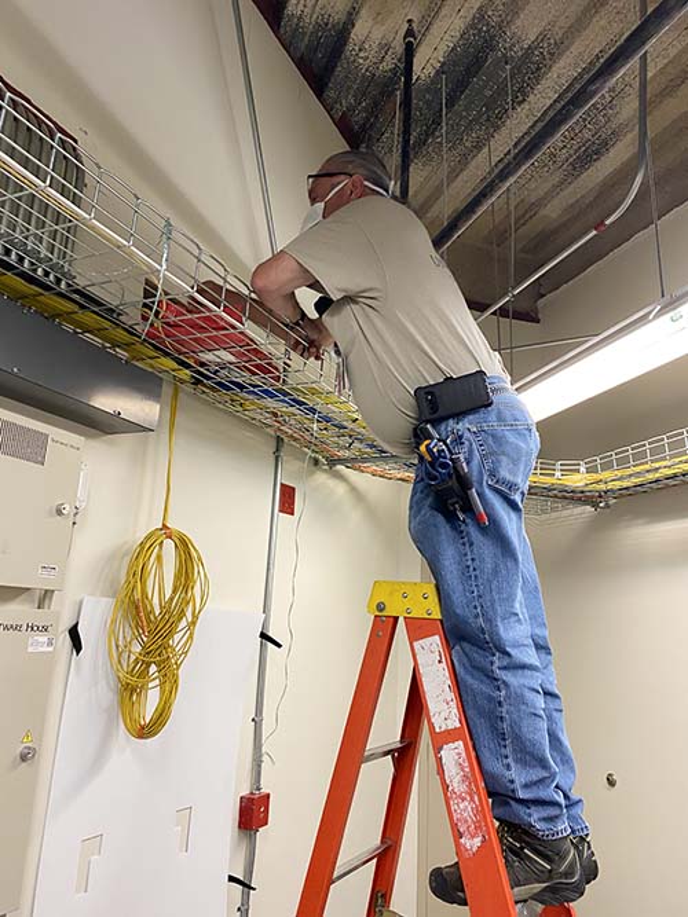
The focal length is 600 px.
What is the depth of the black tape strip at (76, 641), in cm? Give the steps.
Opposite edges: (72, 624), (78, 655)
Actual size ≈ 7.2 cm
Apparent size = √((78 - 72)² + (655 - 624)²) = 32 px
Depth = focal length · actual size / apparent size = 600 · 7.2 / 32 = 135.0 cm
